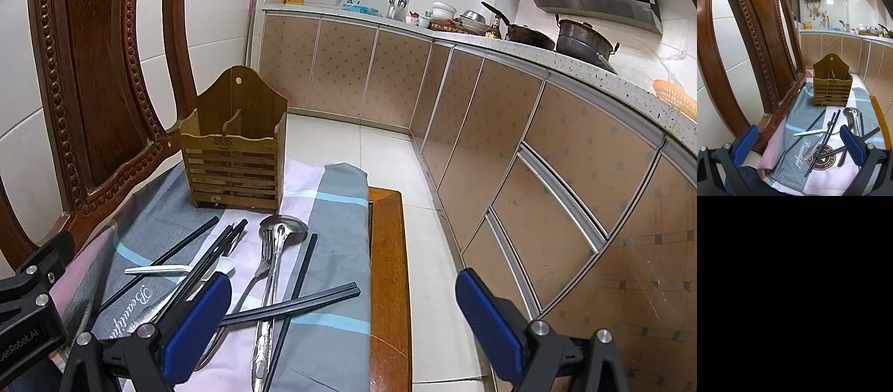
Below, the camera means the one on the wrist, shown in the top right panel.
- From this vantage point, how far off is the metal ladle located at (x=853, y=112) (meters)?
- ~0.305 meters
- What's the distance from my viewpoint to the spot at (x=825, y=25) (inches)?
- ~66.1 inches
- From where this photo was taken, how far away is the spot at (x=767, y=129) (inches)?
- ~8.6 inches
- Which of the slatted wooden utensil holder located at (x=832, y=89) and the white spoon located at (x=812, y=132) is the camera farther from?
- The slatted wooden utensil holder
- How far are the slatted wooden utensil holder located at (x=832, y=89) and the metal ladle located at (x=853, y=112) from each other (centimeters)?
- ~11.6 centimeters
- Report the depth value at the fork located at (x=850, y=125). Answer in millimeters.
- ~289 millimeters
